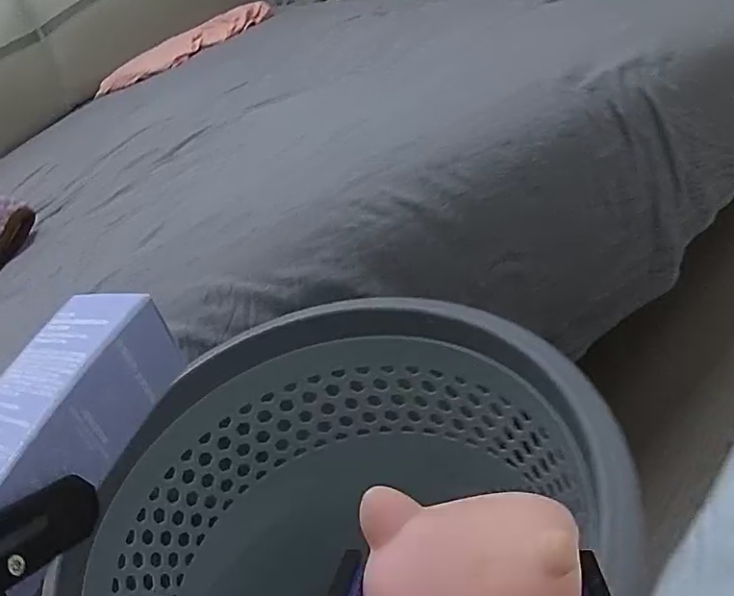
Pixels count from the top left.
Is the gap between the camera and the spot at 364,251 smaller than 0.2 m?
no
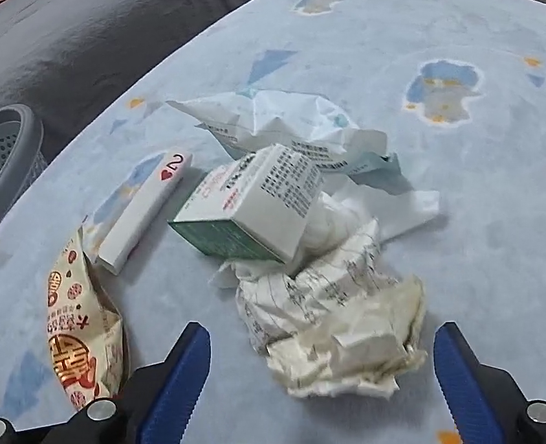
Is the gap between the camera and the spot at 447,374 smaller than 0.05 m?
no
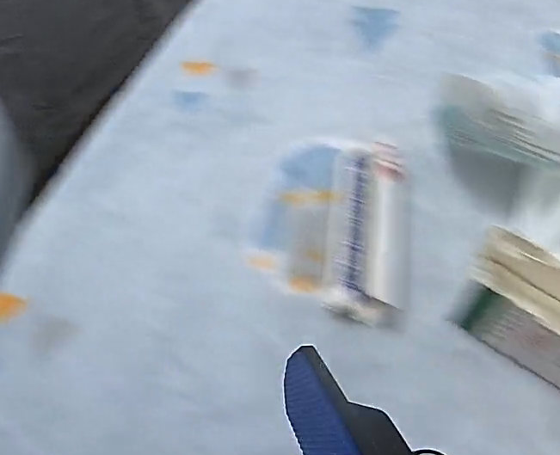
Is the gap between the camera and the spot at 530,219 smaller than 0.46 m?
yes
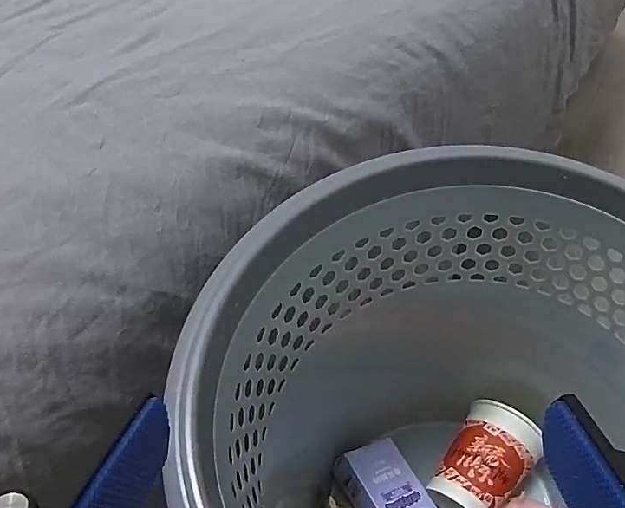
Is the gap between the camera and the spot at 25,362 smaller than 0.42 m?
yes
